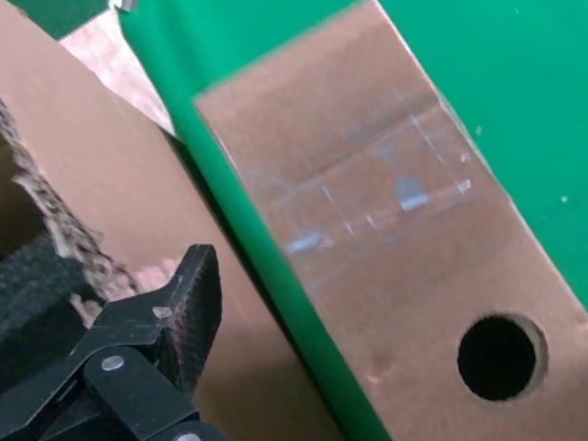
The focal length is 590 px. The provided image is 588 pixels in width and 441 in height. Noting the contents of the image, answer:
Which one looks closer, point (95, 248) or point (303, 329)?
point (95, 248)

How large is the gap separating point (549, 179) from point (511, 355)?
0.266 metres

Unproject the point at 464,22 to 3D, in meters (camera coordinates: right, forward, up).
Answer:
(0.114, 0.383, 0.132)

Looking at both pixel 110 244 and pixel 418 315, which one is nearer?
pixel 418 315

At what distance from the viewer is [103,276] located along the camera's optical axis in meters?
0.201

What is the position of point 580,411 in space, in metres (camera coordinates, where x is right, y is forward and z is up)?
(0.066, 0.127, -0.044)

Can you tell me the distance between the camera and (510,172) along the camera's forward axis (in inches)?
14.60

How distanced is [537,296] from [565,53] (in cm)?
29.8

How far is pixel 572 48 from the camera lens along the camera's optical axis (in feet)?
1.215

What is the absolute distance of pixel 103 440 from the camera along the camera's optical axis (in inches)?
4.24

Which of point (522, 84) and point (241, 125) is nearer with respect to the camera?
point (241, 125)

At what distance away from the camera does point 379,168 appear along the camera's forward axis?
14.2 cm

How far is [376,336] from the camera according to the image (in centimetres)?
13.9

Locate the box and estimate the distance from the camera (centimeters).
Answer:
(391, 237), 14.0 centimeters

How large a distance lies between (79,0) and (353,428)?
0.347m

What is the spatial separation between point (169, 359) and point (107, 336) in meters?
0.013

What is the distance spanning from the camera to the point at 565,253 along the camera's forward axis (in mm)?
361

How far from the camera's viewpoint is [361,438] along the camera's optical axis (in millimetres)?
374
